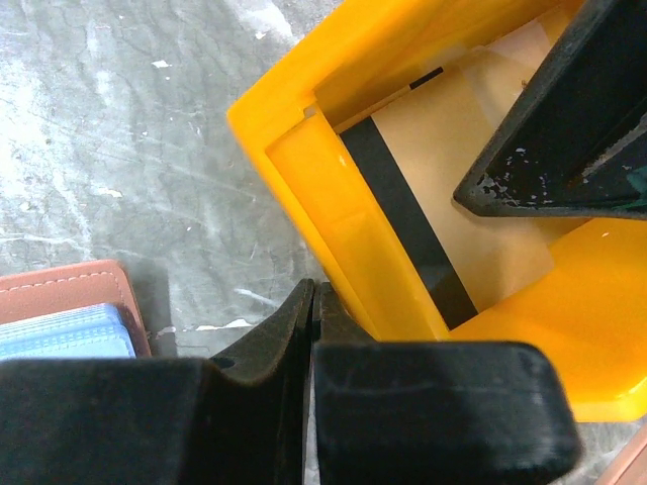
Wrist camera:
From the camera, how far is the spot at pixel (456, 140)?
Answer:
approximately 14.8 cm
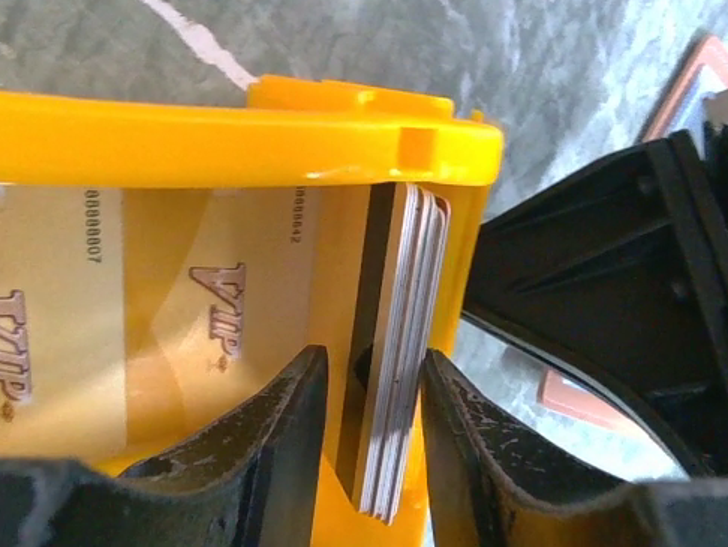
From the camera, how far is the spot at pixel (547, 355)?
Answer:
approximately 15.5 cm
